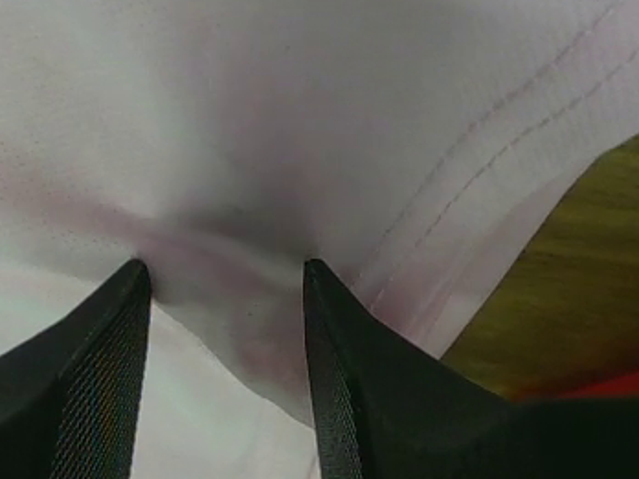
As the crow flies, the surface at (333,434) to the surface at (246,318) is 2.5 inches.
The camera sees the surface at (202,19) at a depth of 4.9 inches.
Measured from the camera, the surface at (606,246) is 5.9 inches away.
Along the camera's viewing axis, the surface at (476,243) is 5.8 inches out.
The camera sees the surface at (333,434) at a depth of 3.9 inches.
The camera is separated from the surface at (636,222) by 5.7 inches.
